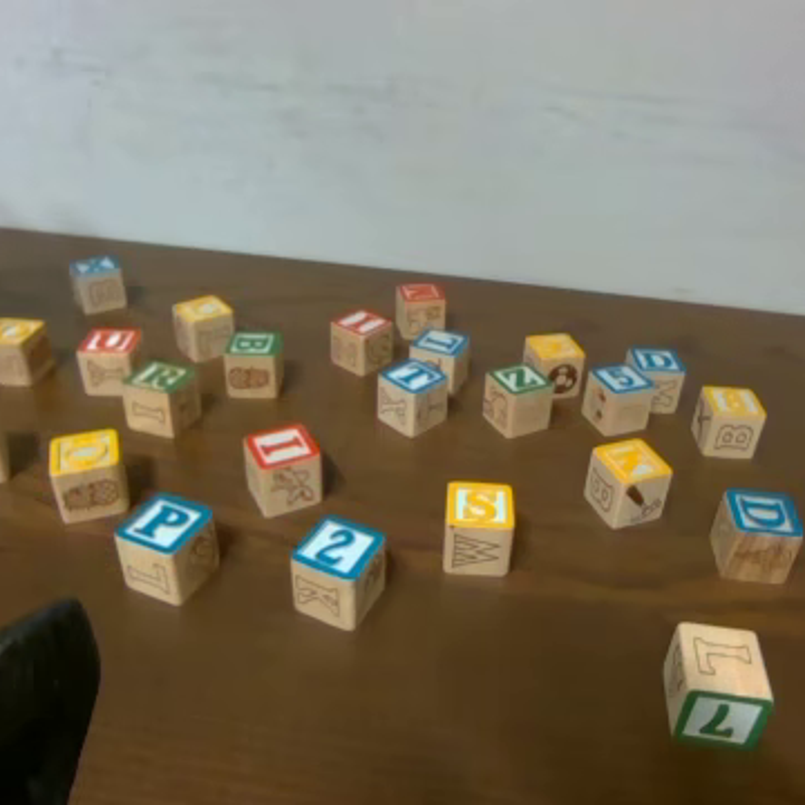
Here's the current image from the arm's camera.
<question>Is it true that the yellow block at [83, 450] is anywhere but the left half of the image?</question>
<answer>No</answer>
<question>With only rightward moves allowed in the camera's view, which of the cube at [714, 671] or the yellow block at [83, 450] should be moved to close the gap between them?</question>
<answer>The yellow block</answer>
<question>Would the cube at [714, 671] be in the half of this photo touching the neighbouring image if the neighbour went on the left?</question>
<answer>No</answer>
